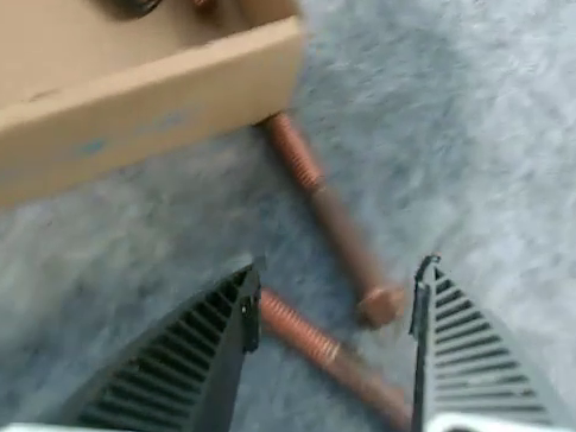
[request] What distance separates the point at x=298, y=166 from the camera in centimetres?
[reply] Close to 18 cm.
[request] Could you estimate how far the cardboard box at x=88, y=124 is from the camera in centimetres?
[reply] That's 14 cm.
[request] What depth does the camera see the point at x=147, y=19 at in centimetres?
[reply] Roughly 18 cm from the viewpoint.
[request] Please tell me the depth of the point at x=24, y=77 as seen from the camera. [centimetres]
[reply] Roughly 18 cm.
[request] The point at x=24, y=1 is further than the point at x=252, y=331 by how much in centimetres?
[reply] 6 cm behind.
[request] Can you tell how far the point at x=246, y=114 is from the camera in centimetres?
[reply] Looks like 17 cm.
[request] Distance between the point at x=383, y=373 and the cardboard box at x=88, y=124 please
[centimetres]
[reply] 11 cm
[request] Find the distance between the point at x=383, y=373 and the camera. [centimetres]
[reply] Roughly 17 cm.
